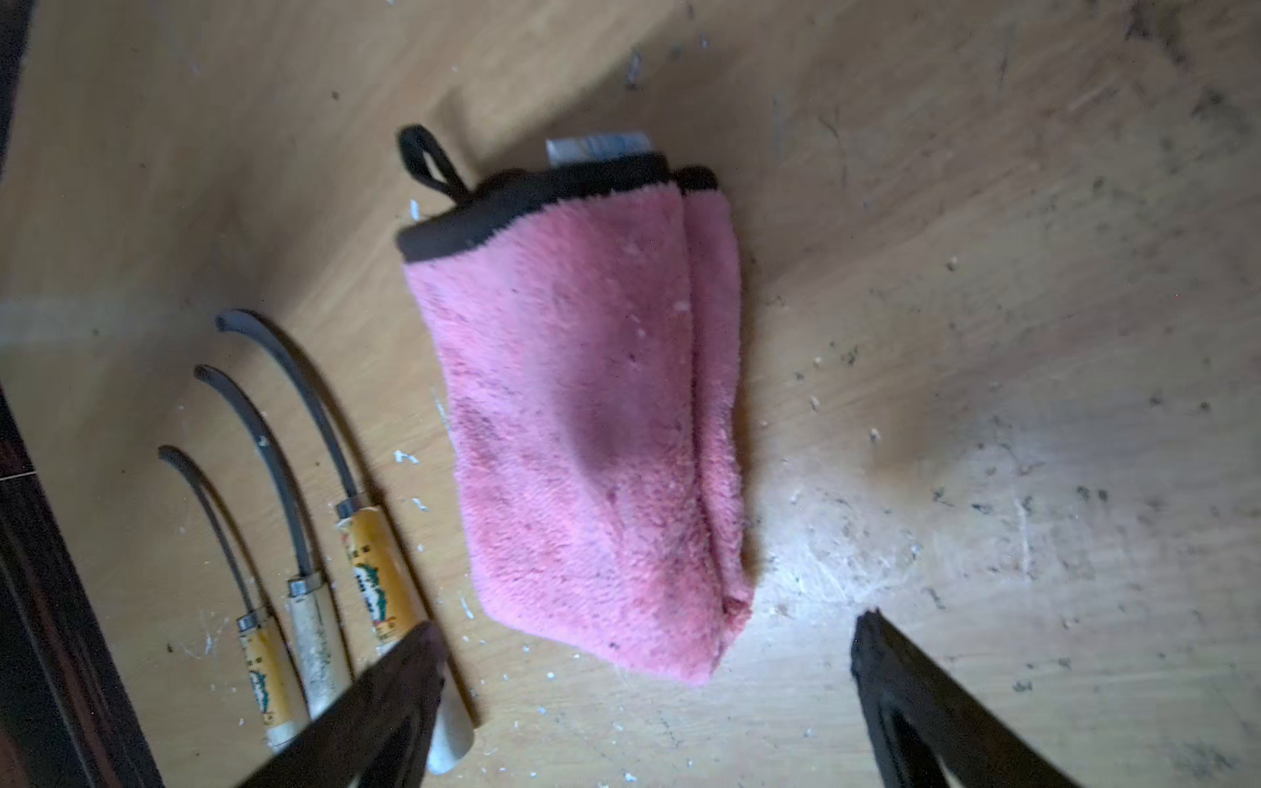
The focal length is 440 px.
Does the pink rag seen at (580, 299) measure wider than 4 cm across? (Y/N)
Y
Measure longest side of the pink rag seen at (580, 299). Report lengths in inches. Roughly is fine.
Probably 5 in.
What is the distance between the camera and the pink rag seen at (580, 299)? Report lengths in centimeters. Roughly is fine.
Its depth is about 11 cm.
